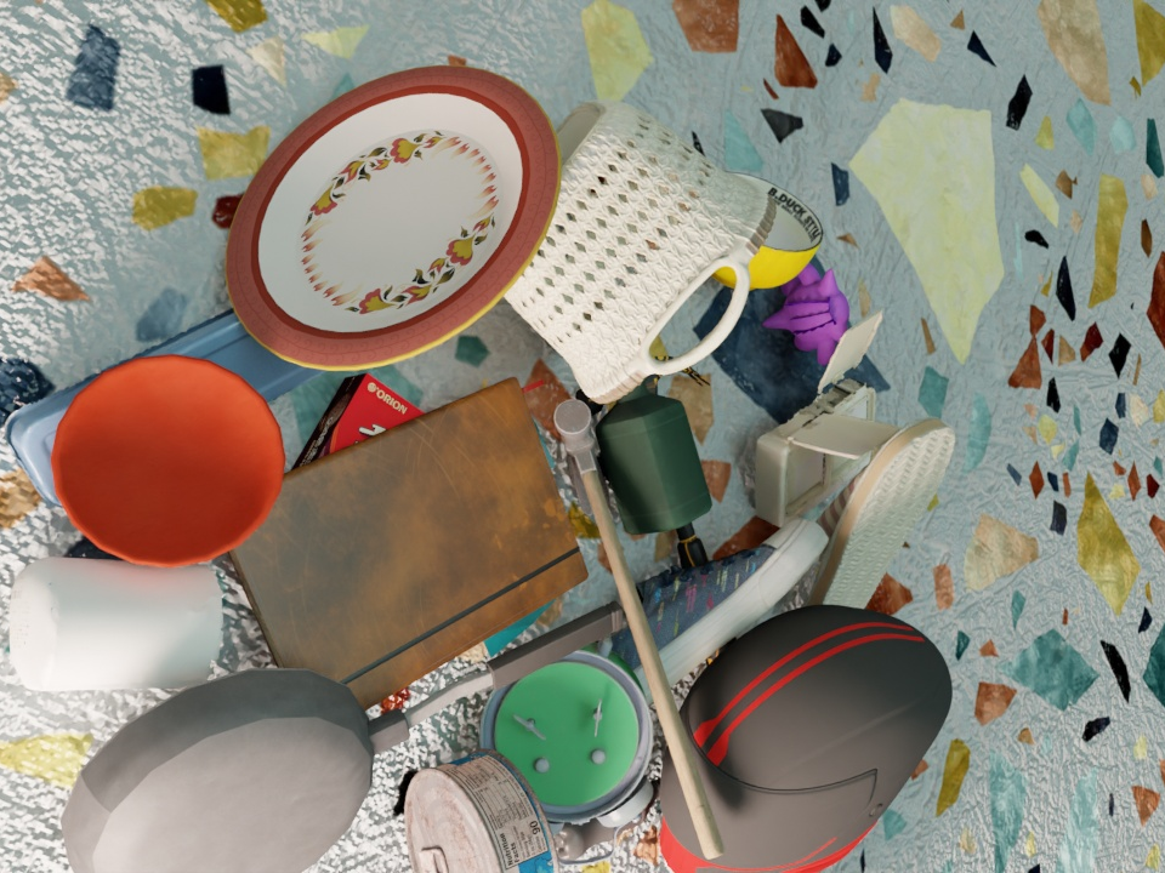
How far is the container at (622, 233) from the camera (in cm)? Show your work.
Edge pixels: (678, 137), (592, 400)
True size ≈ 19.5 cm
Size in the image = sqrt((678 - 592)^2 + (400 - 137)^2) = 277 px
Focal length ≈ 1110 px
Depth = focal length * true size / size in the image = 1110 * 19.5 / 277 = 78.1 cm
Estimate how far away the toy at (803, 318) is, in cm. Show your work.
Edge pixels: (833, 273), (794, 342)
True size ≈ 7.3 cm
Size in the image = sqrt((833 - 794)^2 + (342 - 273)^2) = 79 px
Depth = focal length * true size / size in the image = 1110 * 7.3 / 79 = 102.6 cm
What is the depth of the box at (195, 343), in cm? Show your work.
Edge pixels: (43, 499), (313, 369)
True size ≈ 18.9 cm
Size in the image = sqrt((313 - 43)^2 + (499 - 369)^2) = 300 px
Depth = focal length * true size / size in the image = 1110 * 18.9 / 300 = 69.9 cm
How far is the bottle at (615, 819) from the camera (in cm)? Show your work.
Edge pixels: (557, 852), (657, 796)
True size ≈ 9.1 cm
Size in the image = sqrt((657 - 557)^2 + (852 - 796)^2) = 115 px
Depth = focal length * true size / size in the image = 1110 * 9.1 / 115 = 87.8 cm
